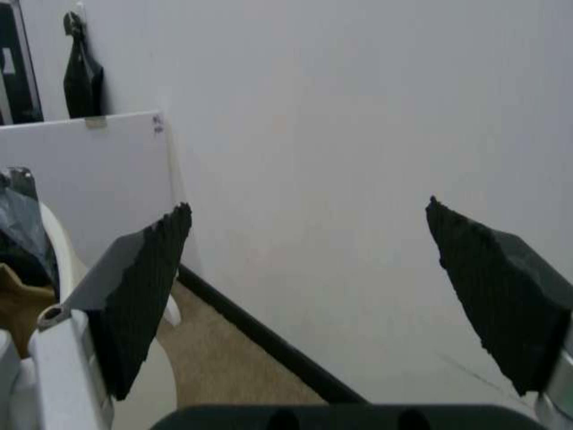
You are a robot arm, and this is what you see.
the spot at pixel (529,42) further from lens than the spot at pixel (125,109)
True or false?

False

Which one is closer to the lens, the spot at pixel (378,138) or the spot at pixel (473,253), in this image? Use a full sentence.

Out of the spot at pixel (378,138) and the spot at pixel (473,253), closest to the camera is the spot at pixel (473,253).

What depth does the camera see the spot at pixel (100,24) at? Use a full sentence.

The z-distance from the camera to the spot at pixel (100,24) is 97.9 cm.

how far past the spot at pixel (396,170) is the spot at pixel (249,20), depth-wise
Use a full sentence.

The spot at pixel (249,20) sits deeper in the scene than the spot at pixel (396,170), by 12.0 cm.

